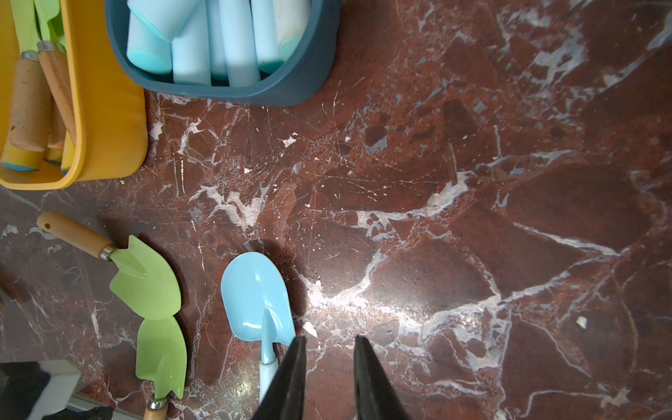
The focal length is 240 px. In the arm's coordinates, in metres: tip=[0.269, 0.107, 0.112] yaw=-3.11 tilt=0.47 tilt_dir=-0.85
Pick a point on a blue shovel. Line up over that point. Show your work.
Blue shovel: at (255, 298)
Where the gripper would land: (370, 262)
Error right in the image ≈ -0.109 m
Error up in the image ≈ -0.043 m
Image right, in the arm's axes = (cos(yaw), sin(yaw)) = (cos(-3.11), sin(-3.11)) = (-1.000, -0.032)
Image up, in the arm's axes = (-sin(yaw), cos(yaw)) = (0.032, -1.000)
Move = error right · image right + error up · image up = -0.109 · (-1.000, -0.032) + (-0.043) · (0.032, -1.000) = (0.108, 0.046) m
Goal = tip + move = (0.269, 0.107) + (0.108, 0.046) = (0.377, 0.153) m
Length of the move = √(0.108² + 0.046²) = 0.117 m
Lined up to begin with (within 0.02 m)? 0.117 ≥ 0.02, so no
